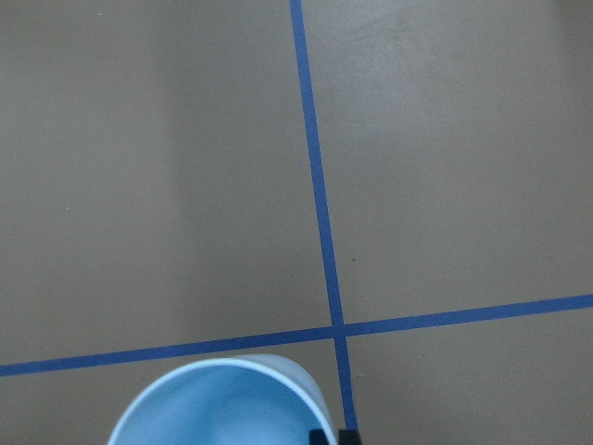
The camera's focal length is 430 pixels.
Q1. What distance separates the point at [340, 415] from the camera? No need to be exact.
A1. 354 mm

Q2. Estimate depth: the point at [265, 114]. No need to be exact.
A2. 378 mm

Q3. need distance the point at [466, 67] to the point at [390, 283]
No need to be exact.
A3. 192 mm

